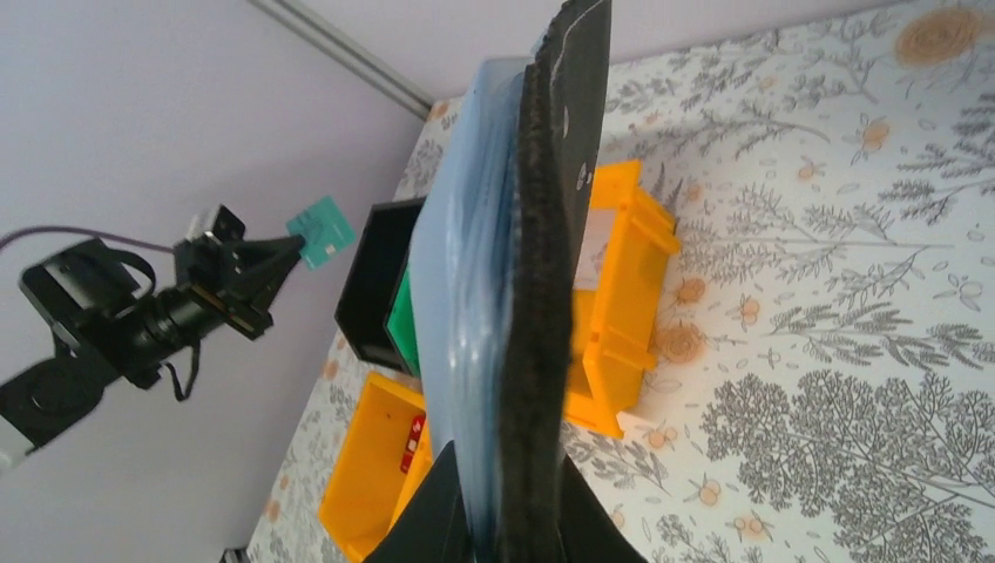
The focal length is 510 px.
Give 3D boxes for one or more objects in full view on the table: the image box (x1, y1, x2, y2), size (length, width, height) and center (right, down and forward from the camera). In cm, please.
1. yellow plastic bin: [564, 161, 681, 437], [17.5, 6.7, 7.8], [7.9, 1.6, 36.0] cm

